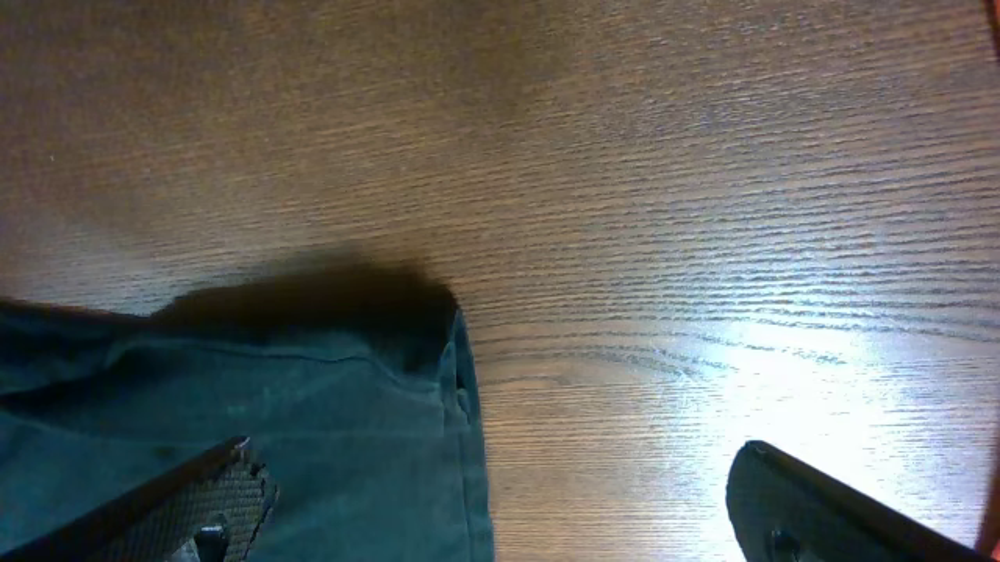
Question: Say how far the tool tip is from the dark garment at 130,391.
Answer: Roughly 209 mm

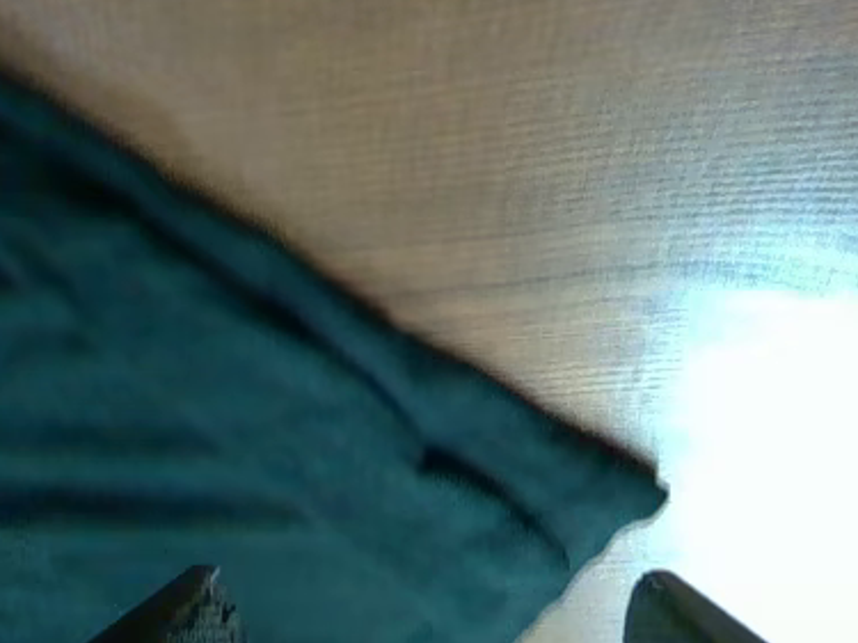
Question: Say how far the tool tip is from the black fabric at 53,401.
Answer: Roughly 194 mm

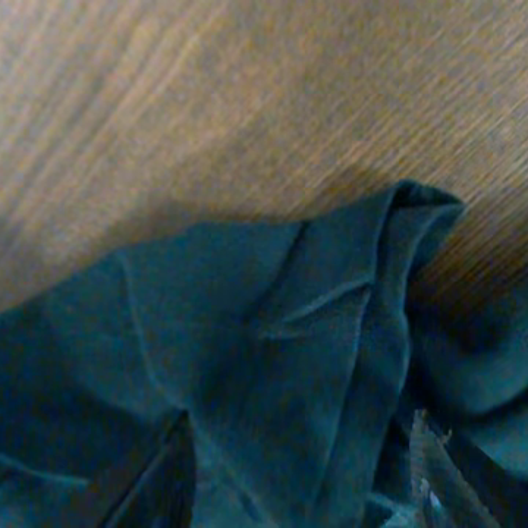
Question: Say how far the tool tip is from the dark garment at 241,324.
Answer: Roughly 33 mm

